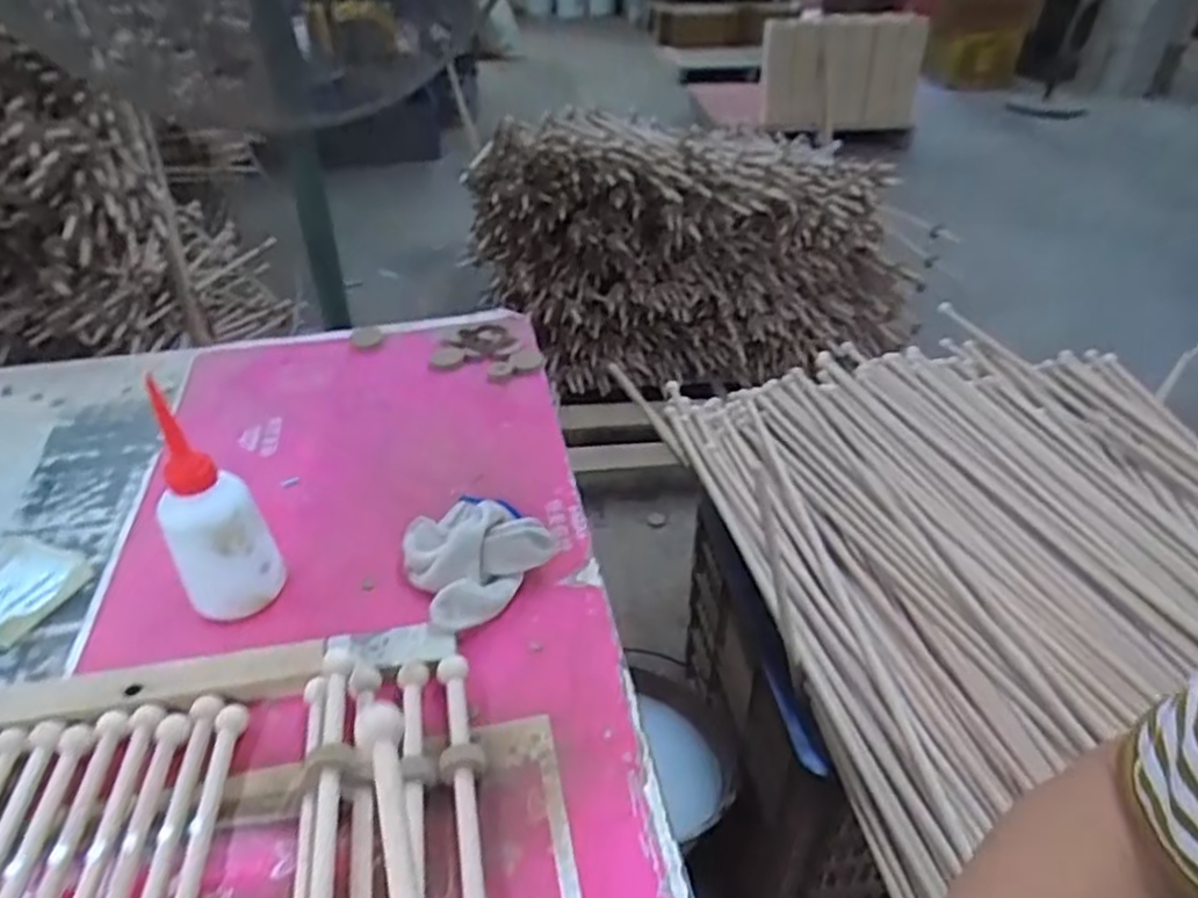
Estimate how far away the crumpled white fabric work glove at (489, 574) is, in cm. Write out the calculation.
Edges: (415, 589), (542, 523)
Real size ≈ 10.3 cm
Size in pixels = sqrt((542 - 415)^2 + (589 - 523)^2) = 143 px
Focal length ≈ 780 px
Distance = focal length * real size / size in pixels = 780 * 10.3 / 143 = 56.2 cm
